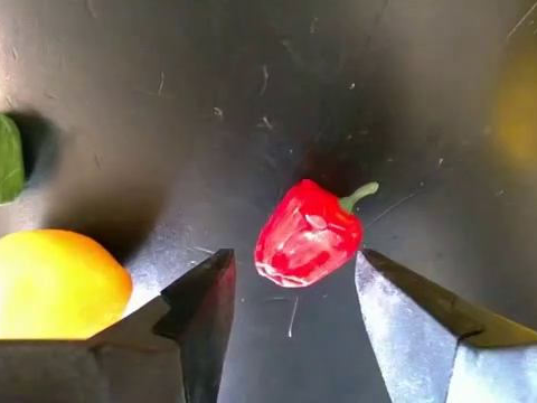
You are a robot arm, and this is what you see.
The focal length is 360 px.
Q: Which gripper side, left or right, should face the orange lemon for a sideways push, as the camera sees it?
Options: left | right
A: left
Q: To increase the gap between the small red pepper at 307,237 and the orange lemon by moving only the small red pepper at 307,237, do I sweep it right or left in the image?
Options: left | right
A: right
